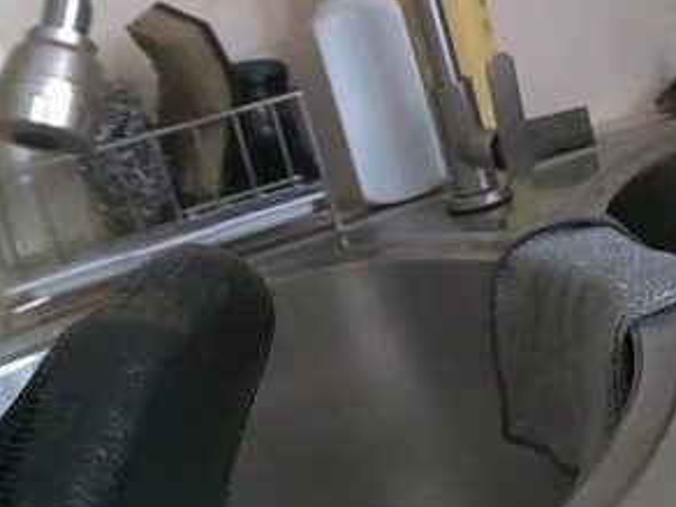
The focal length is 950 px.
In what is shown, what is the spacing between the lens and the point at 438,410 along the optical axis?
0.48m

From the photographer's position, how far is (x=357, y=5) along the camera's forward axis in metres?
0.55

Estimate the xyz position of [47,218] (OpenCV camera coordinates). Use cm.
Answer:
(-16.3, -2.1, 55.5)

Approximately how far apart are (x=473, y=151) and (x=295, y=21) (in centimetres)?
16.0

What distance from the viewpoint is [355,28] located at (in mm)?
551

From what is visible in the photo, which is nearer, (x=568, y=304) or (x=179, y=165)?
(x=568, y=304)

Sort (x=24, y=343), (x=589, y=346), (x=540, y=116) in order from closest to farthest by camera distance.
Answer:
(x=589, y=346) < (x=24, y=343) < (x=540, y=116)

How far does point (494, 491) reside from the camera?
47.2 cm

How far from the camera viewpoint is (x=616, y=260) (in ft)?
1.20

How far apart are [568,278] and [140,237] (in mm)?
270

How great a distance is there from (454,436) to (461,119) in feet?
0.56

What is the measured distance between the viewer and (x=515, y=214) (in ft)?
1.65

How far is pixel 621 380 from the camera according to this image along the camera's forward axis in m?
0.30

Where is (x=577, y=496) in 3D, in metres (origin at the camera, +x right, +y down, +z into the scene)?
(0.056, 0.056, 0.218)

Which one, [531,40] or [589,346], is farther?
[531,40]

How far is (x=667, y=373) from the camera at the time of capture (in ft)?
0.88

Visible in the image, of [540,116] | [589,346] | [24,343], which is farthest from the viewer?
[540,116]

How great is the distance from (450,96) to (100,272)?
8.56 inches

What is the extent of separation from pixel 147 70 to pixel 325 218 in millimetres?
135

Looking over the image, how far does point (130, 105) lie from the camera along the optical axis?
538 millimetres

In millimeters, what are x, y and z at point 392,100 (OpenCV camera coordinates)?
(33, -92, 560)

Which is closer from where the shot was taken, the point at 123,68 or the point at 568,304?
the point at 568,304

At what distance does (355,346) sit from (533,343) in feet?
0.43
